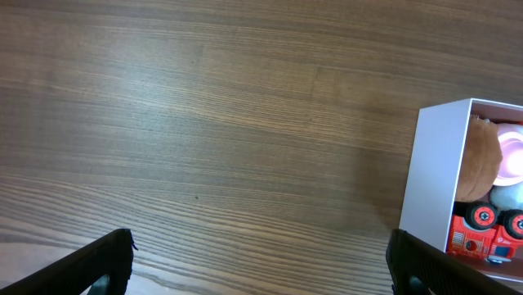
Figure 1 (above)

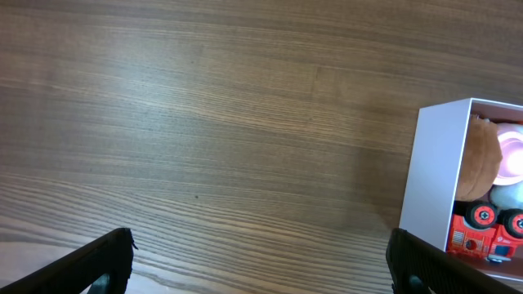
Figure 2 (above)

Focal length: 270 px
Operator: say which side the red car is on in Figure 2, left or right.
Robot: right
